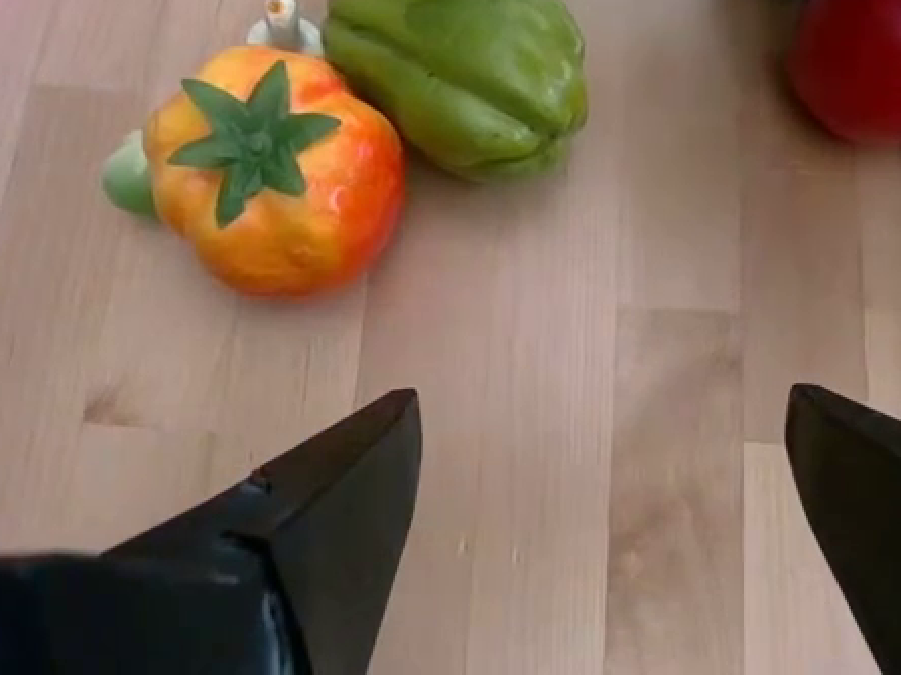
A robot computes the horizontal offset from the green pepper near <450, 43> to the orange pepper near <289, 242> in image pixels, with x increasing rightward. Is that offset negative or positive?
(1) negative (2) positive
(1) negative
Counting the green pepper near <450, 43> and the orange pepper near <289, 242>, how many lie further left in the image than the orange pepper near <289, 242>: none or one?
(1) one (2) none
(2) none
